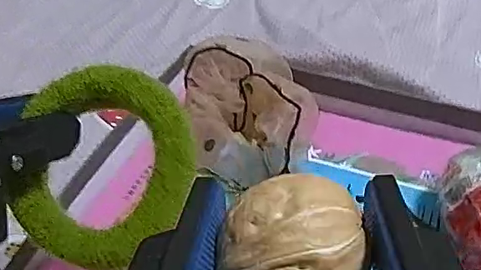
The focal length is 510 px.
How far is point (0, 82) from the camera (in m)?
0.38
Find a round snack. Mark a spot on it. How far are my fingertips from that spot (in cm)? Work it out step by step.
Where the fingertips would meet: at (302, 201), depth ≈ 12.9 cm
Round snack: at (291, 242), depth ≈ 9.6 cm
Forward = object depth - fingertip depth = 9.6 - 12.9 = -3.3 cm
Right of the fingertips ≈ -0.2 cm
Down from the fingertips ≈ -0.1 cm
Straight-line distance = sqrt(forward^2 + right^2 + down^2) = sqrt((-3.3)^2 + (-0.2)^2 + (-0.1)^2) = 3.3 cm
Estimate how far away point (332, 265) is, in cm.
9.5
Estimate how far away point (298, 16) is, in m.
0.47
